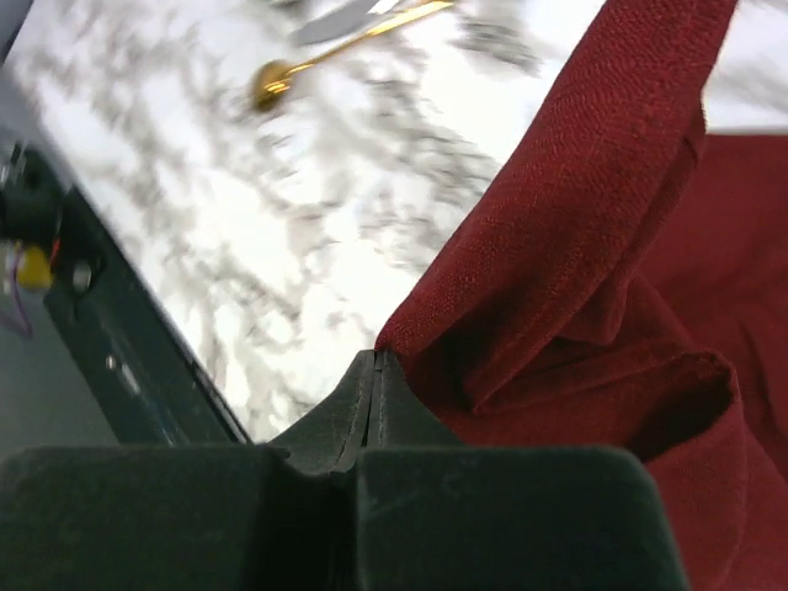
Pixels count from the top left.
**Question:** Is the spoon at (272, 83) within a radius of 0.2 m around the gripper fingertips?
**Answer:** no

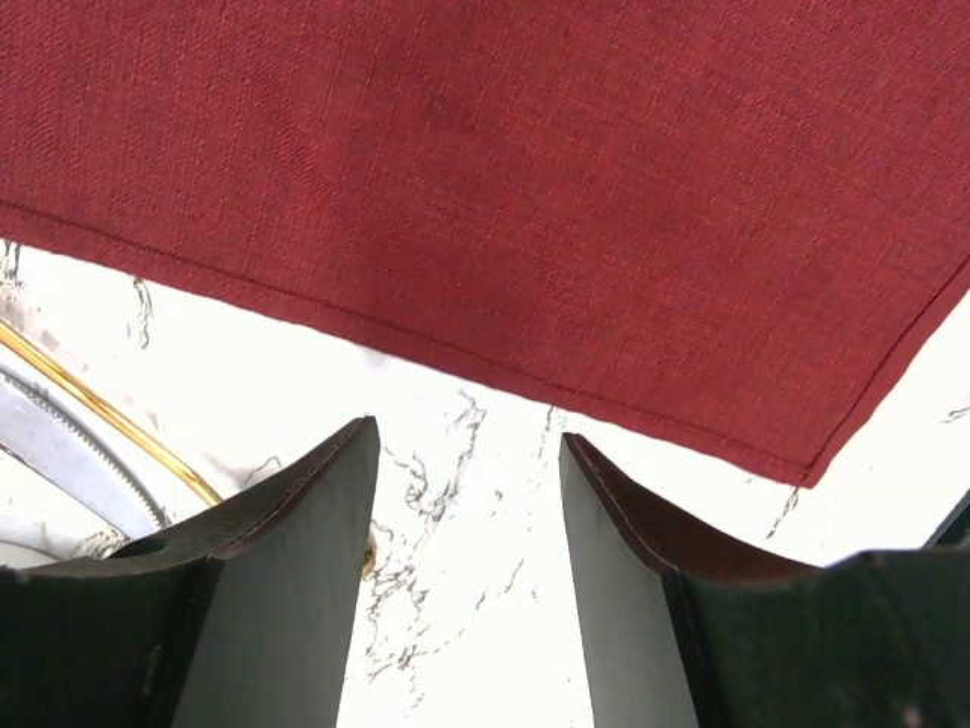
**Question:** Is the silver knife within a radius of 0.32 m around the gripper fingertips?
**Answer:** yes

